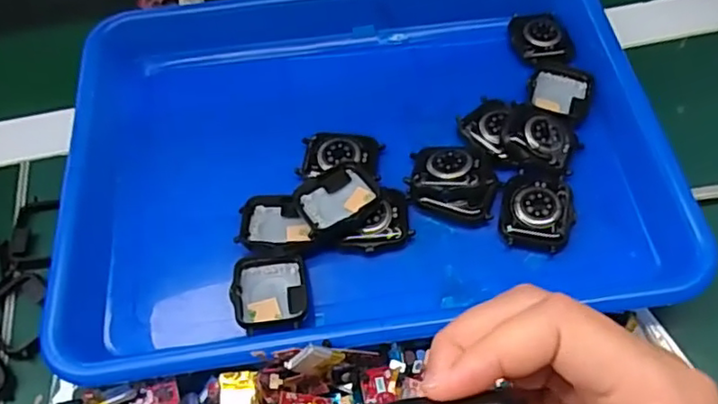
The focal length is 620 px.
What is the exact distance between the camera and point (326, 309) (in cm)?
30.5

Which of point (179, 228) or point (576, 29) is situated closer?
point (179, 228)

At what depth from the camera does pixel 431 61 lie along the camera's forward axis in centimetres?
39.8

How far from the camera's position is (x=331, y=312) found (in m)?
0.303

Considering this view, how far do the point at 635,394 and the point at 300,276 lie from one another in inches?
7.54

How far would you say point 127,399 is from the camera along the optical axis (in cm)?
29.3

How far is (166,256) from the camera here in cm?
33.0

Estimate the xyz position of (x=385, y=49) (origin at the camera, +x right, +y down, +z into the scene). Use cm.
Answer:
(1.8, -10.1, 41.3)

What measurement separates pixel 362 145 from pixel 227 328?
12.8cm

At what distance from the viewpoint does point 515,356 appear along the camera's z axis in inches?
6.55

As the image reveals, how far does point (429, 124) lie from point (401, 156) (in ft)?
0.094

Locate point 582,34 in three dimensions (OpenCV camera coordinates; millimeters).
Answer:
(144, -108, 395)

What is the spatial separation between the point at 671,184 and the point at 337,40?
22.9cm

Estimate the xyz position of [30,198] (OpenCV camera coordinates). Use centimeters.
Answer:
(-20.1, -0.2, 38.3)

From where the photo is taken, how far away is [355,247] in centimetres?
32.6

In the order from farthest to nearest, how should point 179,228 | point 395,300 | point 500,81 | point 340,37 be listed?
point 340,37 > point 500,81 > point 179,228 > point 395,300

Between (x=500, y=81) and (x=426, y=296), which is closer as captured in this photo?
(x=426, y=296)

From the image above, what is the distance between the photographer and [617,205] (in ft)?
1.098

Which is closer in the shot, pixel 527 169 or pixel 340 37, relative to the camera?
pixel 527 169

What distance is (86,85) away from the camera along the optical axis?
37.3cm

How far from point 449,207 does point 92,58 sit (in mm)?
235

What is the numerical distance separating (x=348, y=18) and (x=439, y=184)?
0.156m

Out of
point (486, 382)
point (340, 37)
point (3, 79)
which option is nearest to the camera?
point (486, 382)
